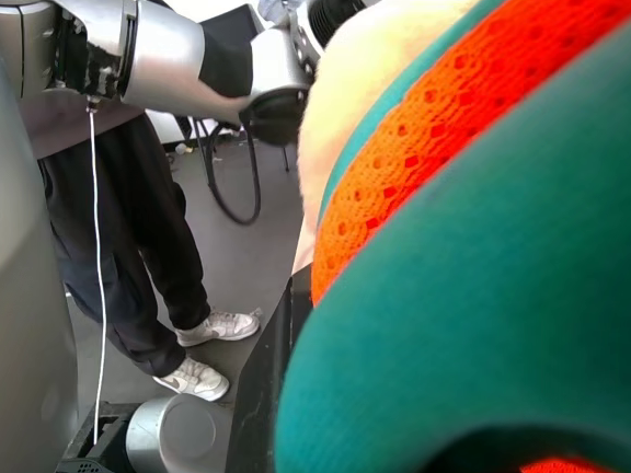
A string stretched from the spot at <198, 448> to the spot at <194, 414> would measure thirty millimetres.
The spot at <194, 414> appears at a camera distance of three hundred ninety-two millimetres.
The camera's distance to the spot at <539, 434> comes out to fifty millimetres.
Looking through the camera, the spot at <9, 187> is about one hundred eighty-six millimetres away.
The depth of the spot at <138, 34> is two hundred sixty-four millimetres.
